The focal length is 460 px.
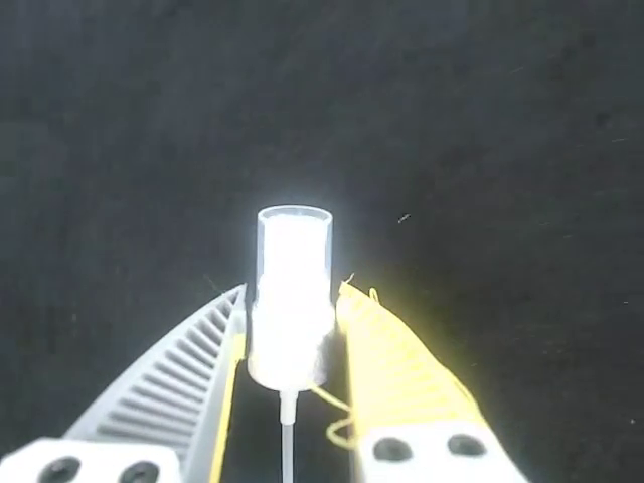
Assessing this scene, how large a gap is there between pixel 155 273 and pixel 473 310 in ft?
0.32

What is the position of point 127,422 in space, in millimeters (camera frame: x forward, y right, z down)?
(82, -33, 33)

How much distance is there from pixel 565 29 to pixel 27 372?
7.04 inches

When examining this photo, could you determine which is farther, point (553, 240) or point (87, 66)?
point (553, 240)

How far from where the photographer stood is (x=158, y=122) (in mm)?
120

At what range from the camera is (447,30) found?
0.12 metres

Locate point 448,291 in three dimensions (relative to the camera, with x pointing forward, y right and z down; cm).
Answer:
(14.2, 4.3, 1.7)

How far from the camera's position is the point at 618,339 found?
0.16 metres

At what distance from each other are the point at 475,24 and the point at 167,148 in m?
0.09

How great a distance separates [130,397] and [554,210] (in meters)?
0.13

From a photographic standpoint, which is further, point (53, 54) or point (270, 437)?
point (270, 437)

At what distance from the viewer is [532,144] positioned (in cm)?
13.5

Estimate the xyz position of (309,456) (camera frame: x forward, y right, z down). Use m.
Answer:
(0.147, 0.000, 0.070)

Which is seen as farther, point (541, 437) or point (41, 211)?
point (541, 437)

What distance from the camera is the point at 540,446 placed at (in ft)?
0.53

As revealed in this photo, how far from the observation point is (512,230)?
14.1 cm

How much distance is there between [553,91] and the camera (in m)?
0.13

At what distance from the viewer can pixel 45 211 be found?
121 mm

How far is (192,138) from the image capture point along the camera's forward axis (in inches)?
4.80

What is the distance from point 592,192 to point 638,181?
16 mm

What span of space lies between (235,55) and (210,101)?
0.01 metres
